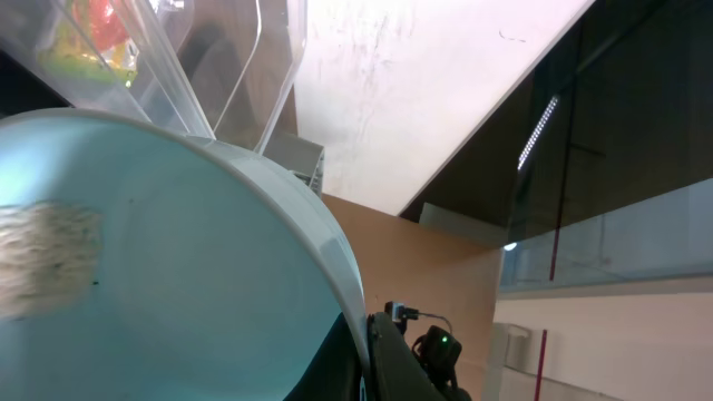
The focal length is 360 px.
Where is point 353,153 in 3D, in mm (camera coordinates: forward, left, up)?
(925, 15, 123)

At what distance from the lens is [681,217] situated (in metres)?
1.532

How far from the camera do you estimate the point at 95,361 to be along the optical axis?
0.425 ft

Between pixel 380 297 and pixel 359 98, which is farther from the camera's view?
pixel 380 297

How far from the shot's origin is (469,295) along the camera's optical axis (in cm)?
128.9

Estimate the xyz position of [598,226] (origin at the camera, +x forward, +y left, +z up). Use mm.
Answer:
(1895, -1263, -133)

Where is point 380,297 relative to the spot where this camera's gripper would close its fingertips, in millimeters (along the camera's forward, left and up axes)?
(1128, -72, -292)

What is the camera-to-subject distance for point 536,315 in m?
2.076

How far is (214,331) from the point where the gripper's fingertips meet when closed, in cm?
7.9

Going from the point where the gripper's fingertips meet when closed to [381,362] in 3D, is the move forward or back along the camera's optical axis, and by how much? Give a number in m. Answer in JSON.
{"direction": "back", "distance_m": 0.030}

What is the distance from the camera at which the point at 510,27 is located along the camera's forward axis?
1.481 feet

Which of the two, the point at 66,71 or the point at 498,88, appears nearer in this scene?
the point at 66,71

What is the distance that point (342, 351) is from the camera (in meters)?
0.070

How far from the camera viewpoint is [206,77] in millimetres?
351

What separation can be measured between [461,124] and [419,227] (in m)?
0.704

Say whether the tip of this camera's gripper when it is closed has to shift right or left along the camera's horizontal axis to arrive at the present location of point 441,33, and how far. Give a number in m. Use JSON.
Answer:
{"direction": "right", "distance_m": 0.113}

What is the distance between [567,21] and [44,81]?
0.494 metres

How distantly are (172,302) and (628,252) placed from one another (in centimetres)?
206.8

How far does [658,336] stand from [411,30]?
67.98 inches

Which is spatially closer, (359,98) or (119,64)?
(119,64)

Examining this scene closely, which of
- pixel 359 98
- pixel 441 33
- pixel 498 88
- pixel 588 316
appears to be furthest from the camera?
pixel 588 316

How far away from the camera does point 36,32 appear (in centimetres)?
14.9

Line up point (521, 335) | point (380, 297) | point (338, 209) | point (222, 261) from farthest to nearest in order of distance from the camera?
point (521, 335) → point (338, 209) → point (380, 297) → point (222, 261)

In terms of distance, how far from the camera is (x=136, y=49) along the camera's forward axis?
0.648 feet

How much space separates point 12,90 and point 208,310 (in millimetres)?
136

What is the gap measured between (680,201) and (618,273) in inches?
16.10

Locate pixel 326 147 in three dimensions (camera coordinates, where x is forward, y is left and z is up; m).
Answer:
(0.941, 0.084, 0.140)
